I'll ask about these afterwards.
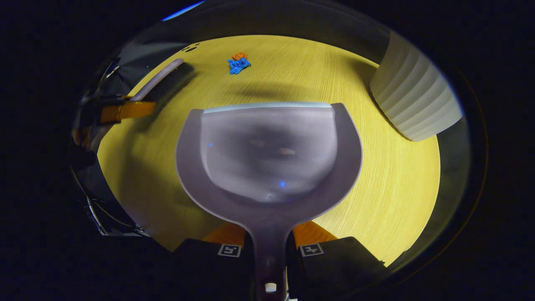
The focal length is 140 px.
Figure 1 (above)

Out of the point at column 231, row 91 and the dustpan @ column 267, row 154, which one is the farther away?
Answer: The point at column 231, row 91.
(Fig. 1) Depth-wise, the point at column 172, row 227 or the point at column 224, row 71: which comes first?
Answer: The point at column 172, row 227.
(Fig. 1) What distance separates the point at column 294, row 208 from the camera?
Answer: 12.1 centimeters.
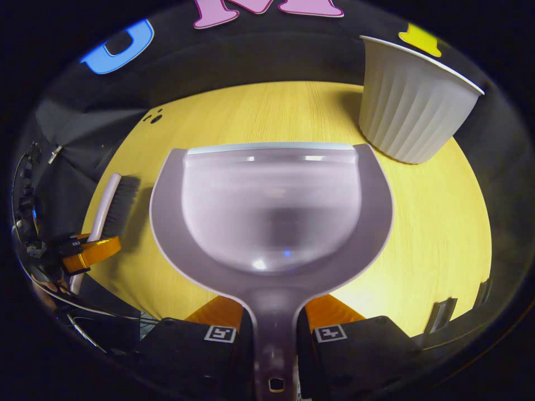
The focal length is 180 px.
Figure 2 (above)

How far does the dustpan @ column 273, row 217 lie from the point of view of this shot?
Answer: 16.0 centimeters.
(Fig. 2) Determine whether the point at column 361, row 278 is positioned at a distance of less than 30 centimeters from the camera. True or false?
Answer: True.
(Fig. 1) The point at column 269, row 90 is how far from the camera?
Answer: 19.1 centimeters.
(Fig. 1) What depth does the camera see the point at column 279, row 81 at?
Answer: 19.6 centimeters.
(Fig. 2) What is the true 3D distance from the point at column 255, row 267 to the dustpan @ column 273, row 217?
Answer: 5.2 centimeters.
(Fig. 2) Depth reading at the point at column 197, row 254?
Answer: 13.6 centimeters.
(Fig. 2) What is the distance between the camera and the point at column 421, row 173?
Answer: 23.5 centimeters.
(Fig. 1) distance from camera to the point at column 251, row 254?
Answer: 6.4 centimeters.
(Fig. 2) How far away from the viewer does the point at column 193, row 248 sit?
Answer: 14.0 centimeters.
